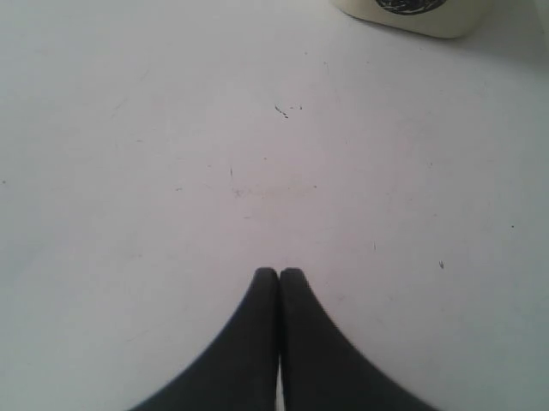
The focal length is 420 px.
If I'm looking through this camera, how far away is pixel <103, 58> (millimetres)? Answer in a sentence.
Looking through the camera, pixel <103, 58> is about 316 mm away.
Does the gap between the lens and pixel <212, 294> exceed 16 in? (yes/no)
no
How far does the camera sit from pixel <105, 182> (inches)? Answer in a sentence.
Pixel <105, 182> is at a depth of 9.8 in.
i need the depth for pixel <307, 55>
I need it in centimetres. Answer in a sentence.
From the viewpoint of this photo, pixel <307, 55> is 35.8 cm away.
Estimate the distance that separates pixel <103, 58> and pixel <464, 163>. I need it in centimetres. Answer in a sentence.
The straight-line distance between pixel <103, 58> and pixel <464, 163> is 27.7 cm.
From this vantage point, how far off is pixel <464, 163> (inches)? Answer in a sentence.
Pixel <464, 163> is at a depth of 12.2 in.
